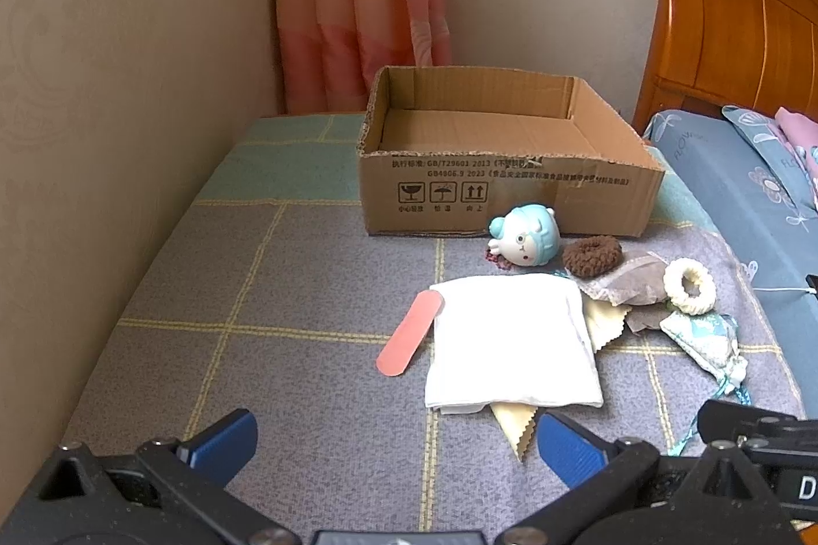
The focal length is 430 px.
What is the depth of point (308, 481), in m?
0.22
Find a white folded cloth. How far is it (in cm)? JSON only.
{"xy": [510, 343], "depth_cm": 25.1}
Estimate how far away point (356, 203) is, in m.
0.39
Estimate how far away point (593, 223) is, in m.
0.33
